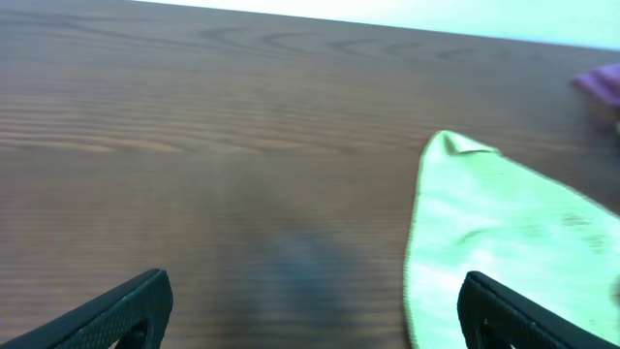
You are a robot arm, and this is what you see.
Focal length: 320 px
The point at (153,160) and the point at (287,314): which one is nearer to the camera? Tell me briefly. That's the point at (287,314).
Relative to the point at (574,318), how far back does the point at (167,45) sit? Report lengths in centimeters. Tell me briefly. About 17.3 cm.
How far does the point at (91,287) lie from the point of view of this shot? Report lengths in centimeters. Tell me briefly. That's 20.9 cm.
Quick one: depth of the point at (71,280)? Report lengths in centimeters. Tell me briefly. About 21.0 cm from the camera.
